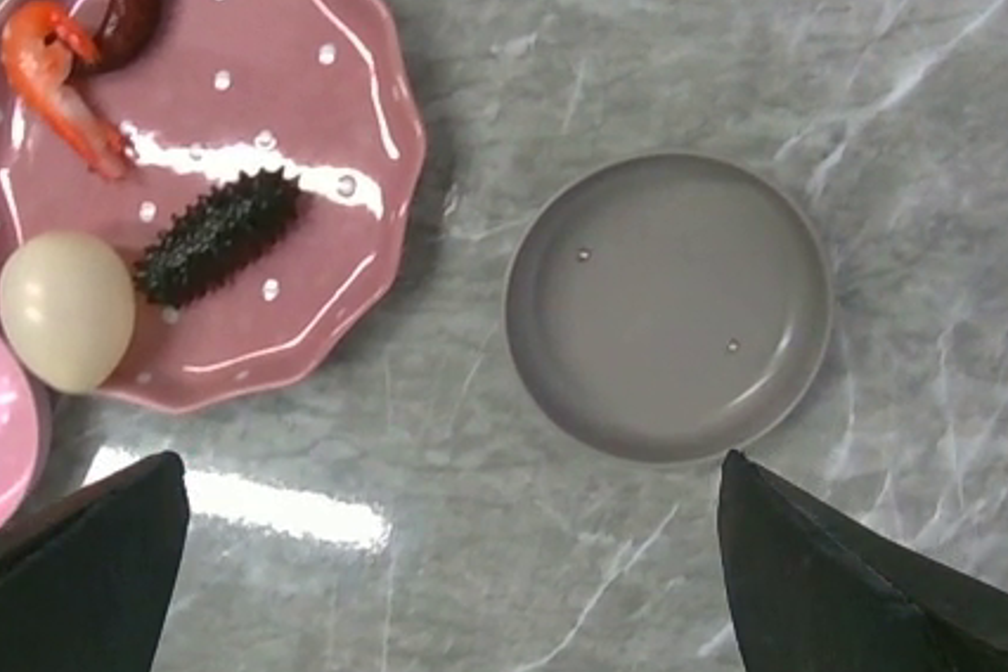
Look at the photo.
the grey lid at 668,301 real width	11.1 centimetres
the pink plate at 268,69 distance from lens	36.0 centimetres
